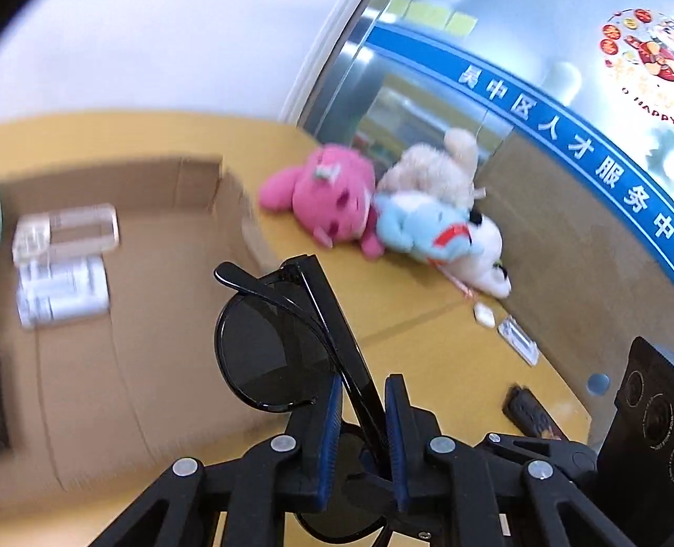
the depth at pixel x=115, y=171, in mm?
Approximately 315 mm.
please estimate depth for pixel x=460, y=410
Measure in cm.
36.5 cm or so.
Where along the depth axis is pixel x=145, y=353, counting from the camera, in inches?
Looks like 9.8 in.
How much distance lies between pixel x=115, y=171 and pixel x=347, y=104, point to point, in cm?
73.5 cm
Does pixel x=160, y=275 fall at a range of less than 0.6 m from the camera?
Yes
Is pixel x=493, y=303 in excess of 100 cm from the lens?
No
